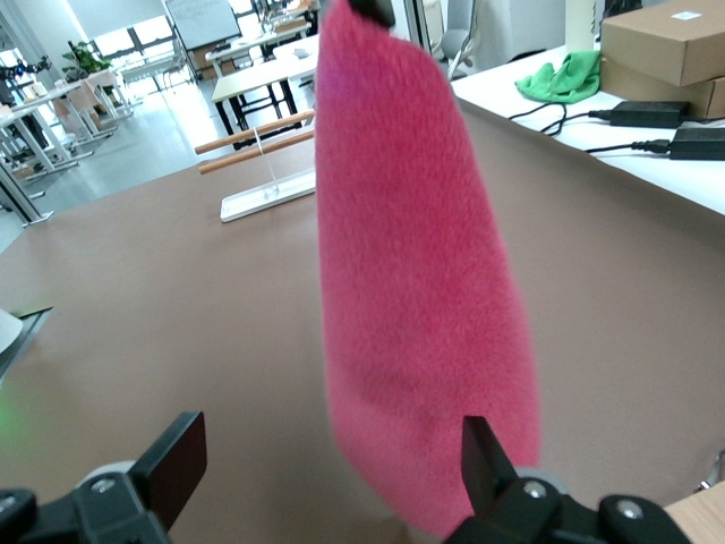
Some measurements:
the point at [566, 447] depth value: 33.1 cm
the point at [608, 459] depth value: 31.6 cm
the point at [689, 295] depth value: 41.7 cm
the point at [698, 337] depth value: 37.8 cm
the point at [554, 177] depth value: 66.4 cm
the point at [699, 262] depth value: 44.7 cm
